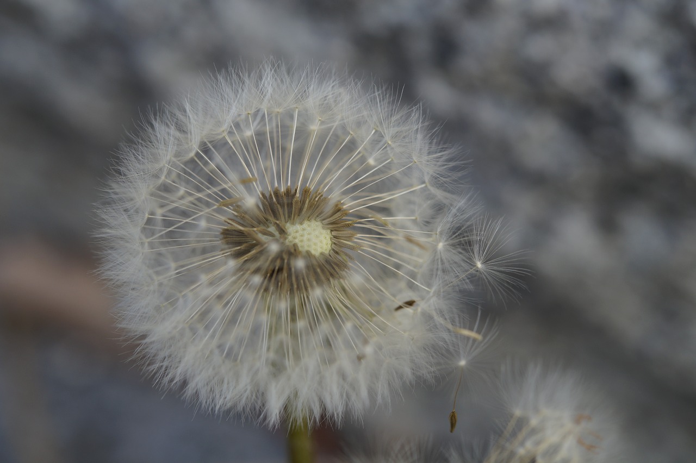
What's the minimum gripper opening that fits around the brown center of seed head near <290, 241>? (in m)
About 0.015 metres, judging by the image.

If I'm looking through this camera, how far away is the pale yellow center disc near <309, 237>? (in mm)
It's roughly 84 millimetres from the lens.

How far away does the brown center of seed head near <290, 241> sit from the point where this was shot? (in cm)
Somewhere near 8.4 centimetres.

